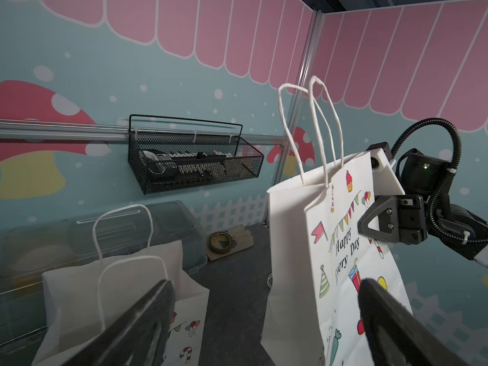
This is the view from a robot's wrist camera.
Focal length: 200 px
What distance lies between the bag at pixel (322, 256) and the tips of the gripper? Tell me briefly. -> It's 9.9cm.
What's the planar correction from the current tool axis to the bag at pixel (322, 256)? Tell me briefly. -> Move the gripper 5.1cm right and 4.9cm down.
